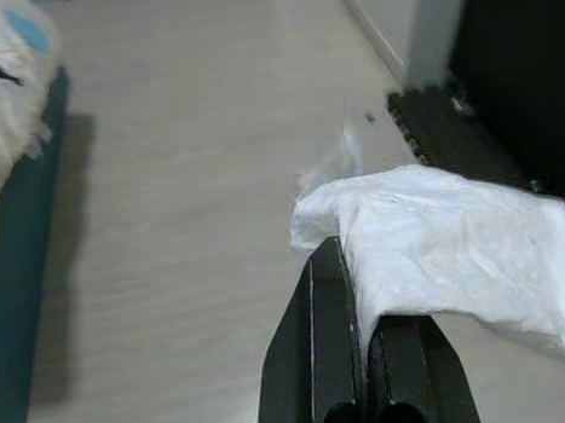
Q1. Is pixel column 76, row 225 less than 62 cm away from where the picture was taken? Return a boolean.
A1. False

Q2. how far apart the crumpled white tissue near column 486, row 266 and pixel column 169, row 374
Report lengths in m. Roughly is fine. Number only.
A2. 0.83

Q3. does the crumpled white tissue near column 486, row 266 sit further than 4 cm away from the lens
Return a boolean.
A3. True

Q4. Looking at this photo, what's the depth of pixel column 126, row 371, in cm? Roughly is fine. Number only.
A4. 86

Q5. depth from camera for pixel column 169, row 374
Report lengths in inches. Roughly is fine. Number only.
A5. 33

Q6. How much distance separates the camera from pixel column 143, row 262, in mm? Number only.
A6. 955

